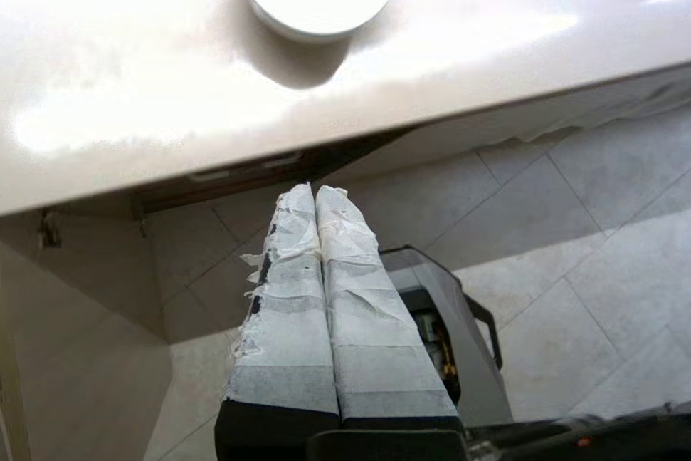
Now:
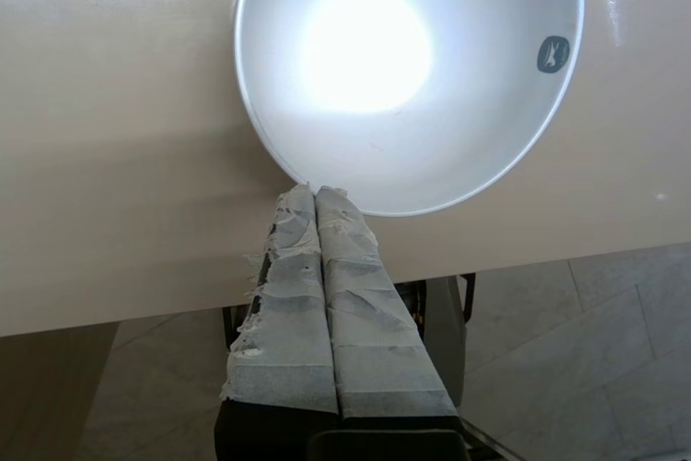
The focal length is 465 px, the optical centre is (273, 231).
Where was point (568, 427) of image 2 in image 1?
out of view
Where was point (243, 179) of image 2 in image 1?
[252, 79]
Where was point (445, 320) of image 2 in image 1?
[474, 363]
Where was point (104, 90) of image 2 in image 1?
[171, 36]
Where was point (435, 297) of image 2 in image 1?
[461, 344]
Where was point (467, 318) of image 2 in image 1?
[499, 365]
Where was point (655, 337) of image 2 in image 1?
out of view
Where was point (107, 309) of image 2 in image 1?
[176, 168]
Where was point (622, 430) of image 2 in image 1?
out of view
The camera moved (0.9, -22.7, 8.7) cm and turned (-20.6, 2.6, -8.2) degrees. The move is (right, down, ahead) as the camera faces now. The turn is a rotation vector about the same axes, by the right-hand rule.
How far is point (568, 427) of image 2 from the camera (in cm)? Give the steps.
Match in image 1: out of view, so can't triangulate
Depth: about 158.3 cm
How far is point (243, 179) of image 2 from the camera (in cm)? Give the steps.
Match in image 1: (252, 79)
Lens distortion: small
With the camera's turn undone = (252, 79) rotated by (20.6, -2.6, 8.2) degrees = (264, -145)
Shift in y = -145 - 179 = -324 px
Pixels from centre = -145 - 231 = -376 px
Depth = (focal length * move down - pixels from centre * move ahead) / shift = (465 * (-22.7) - (-376) * 8.7) / (-324) = (-10555.5 - (-3271.2)) / (-324) = -7284.3 / (-324) = 22.5 cm
